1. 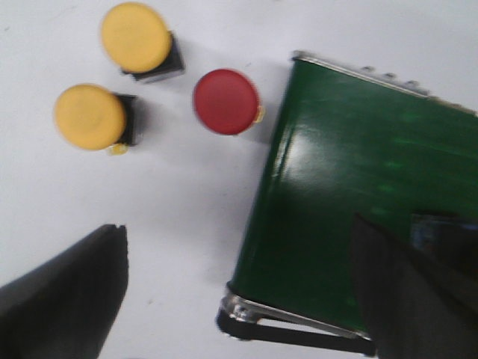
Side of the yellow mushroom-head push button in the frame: left.
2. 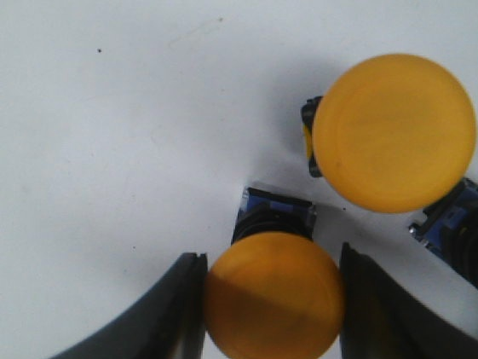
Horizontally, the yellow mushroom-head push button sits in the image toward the right.
